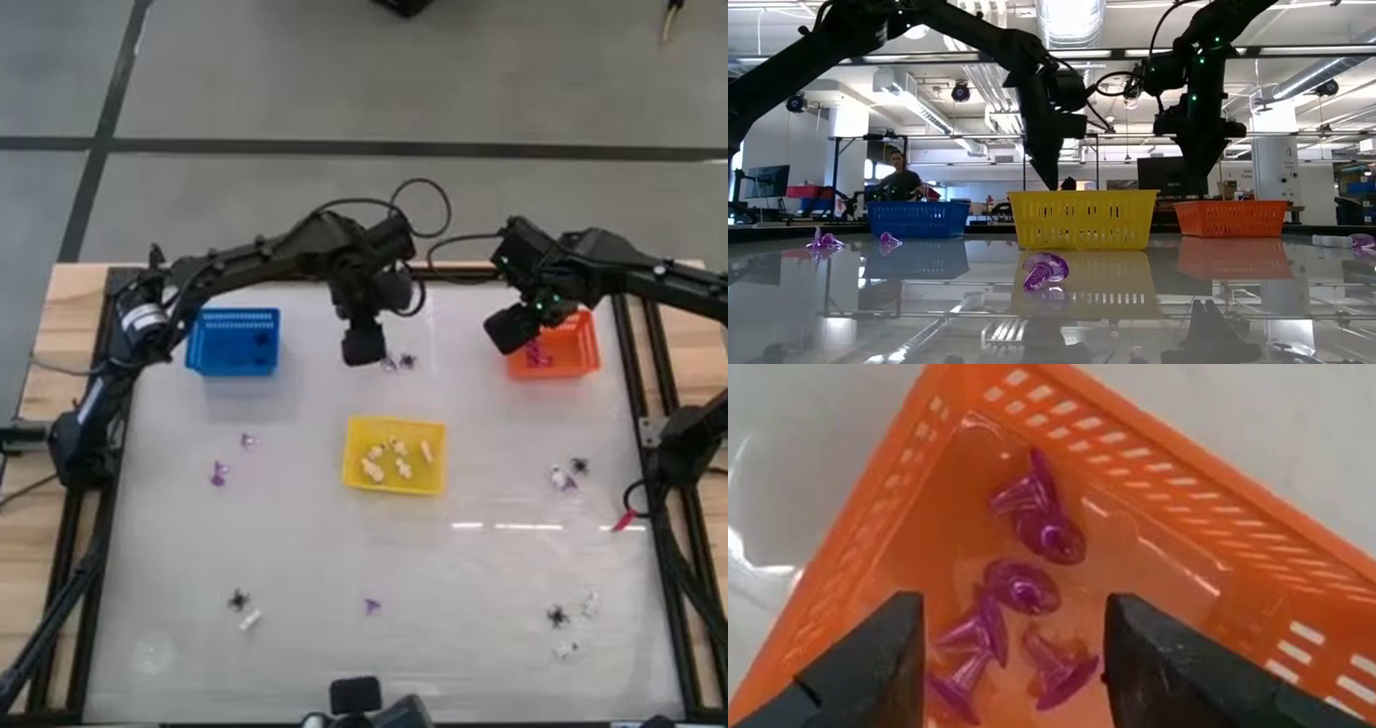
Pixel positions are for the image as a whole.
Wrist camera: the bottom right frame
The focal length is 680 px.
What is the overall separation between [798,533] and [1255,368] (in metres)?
0.15

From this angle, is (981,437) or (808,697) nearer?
(808,697)

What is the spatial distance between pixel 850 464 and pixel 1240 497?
0.11 meters

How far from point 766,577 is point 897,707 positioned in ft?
0.44

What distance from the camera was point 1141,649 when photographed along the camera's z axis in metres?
0.09

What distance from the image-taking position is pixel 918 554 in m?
0.20

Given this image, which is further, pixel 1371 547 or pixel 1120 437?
pixel 1371 547

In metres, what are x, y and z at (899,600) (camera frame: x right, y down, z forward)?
(-0.023, 0.008, 0.100)

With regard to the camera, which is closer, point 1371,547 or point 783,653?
point 783,653

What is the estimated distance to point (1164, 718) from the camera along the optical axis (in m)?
0.09

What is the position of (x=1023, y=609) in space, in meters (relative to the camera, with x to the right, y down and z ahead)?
(-0.009, 0.019, 0.210)

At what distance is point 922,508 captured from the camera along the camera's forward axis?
0.20 m

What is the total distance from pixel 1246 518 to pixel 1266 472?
0.172ft

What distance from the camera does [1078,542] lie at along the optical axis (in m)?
0.21

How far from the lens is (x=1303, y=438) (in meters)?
0.23

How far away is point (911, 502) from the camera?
0.646 feet

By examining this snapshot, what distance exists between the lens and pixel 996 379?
165 millimetres
